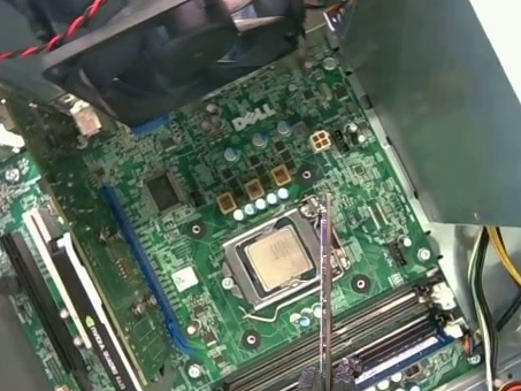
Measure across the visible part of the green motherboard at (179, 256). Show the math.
Actual size ≈ 25.0 cm
Edge pixels: (3, 290), (413, 211)
Size in the image = sqrt((413 - 3)^2 + (290 - 211)^2) = 418 px
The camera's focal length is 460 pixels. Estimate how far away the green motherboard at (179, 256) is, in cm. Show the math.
Depth = focal length * actual size / size in the image = 460 * 25.0 / 418 = 27.5 cm
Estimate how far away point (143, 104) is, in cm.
20.9
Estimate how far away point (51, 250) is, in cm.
20.9
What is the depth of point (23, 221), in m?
0.273
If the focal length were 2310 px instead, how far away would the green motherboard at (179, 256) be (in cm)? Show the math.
Depth = focal length * actual size / size in the image = 2310 * 25.0 / 418 = 138.2 cm
